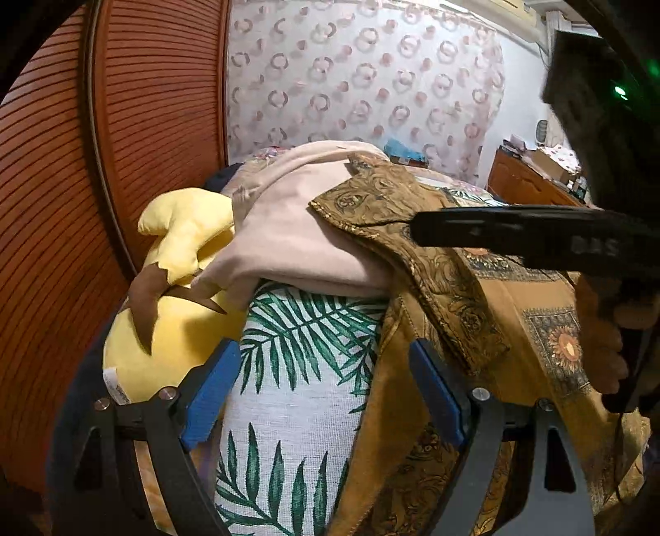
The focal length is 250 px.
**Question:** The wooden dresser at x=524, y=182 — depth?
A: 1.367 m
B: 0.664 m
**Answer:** A

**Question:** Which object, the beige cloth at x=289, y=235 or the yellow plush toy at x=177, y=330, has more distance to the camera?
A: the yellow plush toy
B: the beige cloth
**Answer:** A

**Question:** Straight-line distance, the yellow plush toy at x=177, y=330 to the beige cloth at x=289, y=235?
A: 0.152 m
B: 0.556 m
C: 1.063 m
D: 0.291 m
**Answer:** A

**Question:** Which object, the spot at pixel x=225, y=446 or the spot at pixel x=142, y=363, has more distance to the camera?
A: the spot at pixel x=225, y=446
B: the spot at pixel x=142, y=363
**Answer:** B

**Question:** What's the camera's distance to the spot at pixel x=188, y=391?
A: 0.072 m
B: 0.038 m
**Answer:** A

